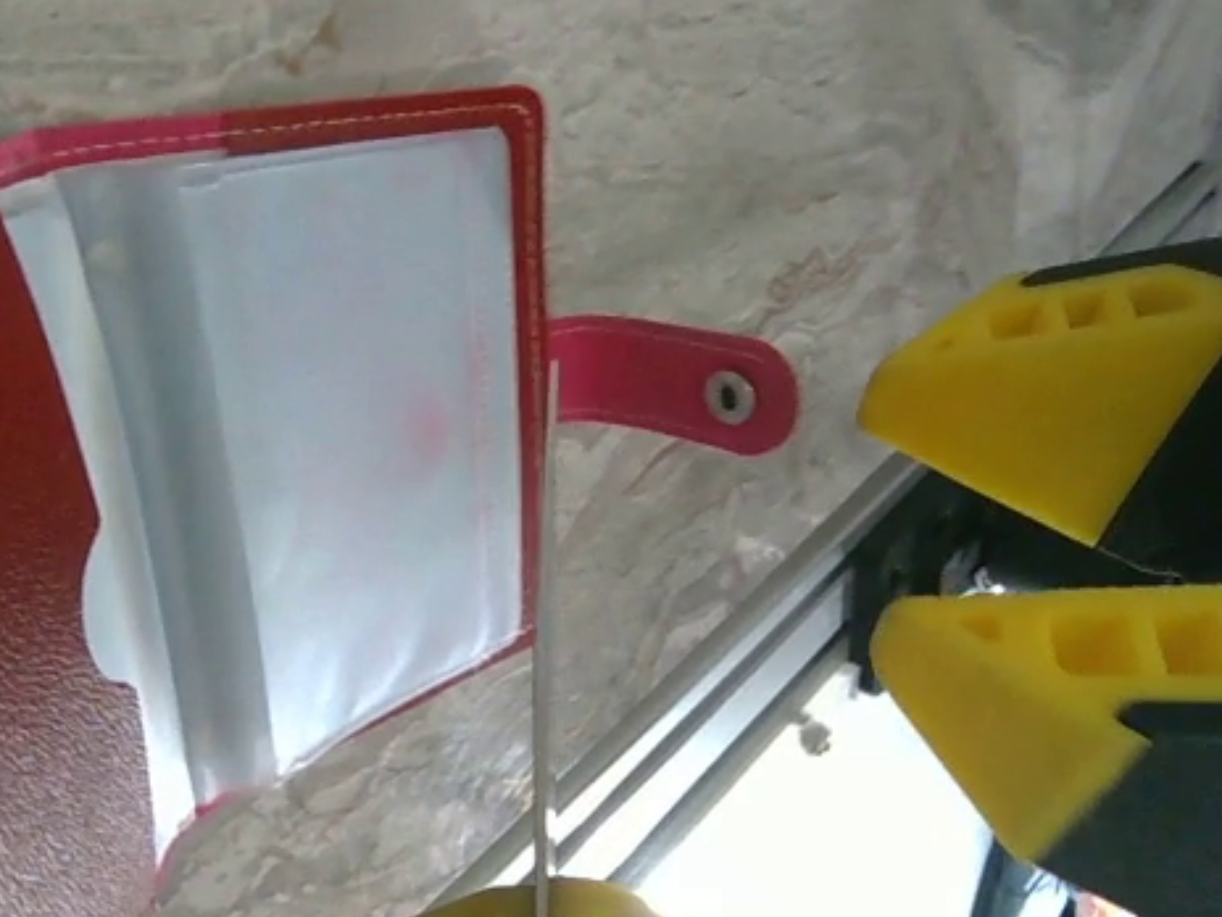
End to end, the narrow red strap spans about 46 millimeters.
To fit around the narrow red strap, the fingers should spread 20 millimeters.
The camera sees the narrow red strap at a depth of 185 millimeters.
